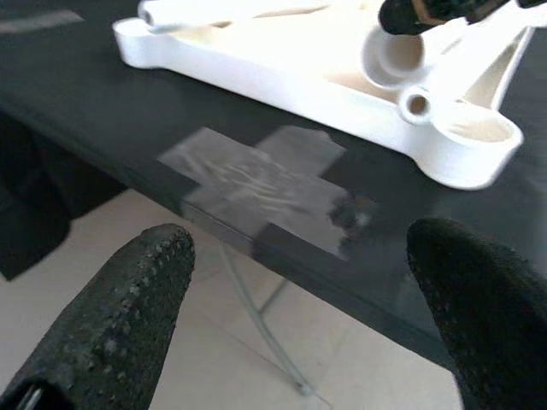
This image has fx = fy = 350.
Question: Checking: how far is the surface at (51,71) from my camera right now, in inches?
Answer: 13.1 in

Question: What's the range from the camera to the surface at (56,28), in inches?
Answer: 16.4 in

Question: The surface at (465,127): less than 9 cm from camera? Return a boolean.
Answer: False

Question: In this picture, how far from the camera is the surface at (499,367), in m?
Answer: 0.064 m

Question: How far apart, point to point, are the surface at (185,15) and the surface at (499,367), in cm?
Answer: 34.0 cm

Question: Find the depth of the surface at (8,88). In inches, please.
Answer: 12.1 in

